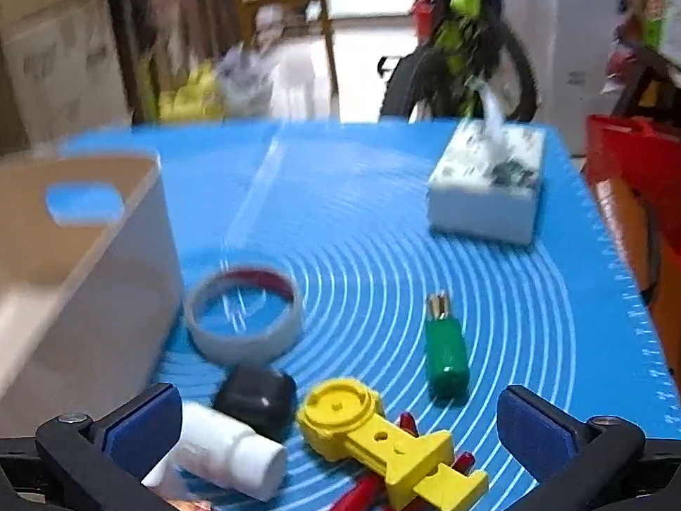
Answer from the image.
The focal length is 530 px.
Does the tissue box at column 489, row 183 surpass 4cm in width? Reply YES or NO.
=> YES
What's the 3D distance the black cap at column 255, row 397 to the tissue box at column 489, row 183? A rough figure will do.
=> 24cm
